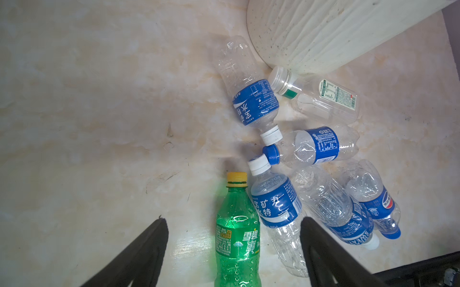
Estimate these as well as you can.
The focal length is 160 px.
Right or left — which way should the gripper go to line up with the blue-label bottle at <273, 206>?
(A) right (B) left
A

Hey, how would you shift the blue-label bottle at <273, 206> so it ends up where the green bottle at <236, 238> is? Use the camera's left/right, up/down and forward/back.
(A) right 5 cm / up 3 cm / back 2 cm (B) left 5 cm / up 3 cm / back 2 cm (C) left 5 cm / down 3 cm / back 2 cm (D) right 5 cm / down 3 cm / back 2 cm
C

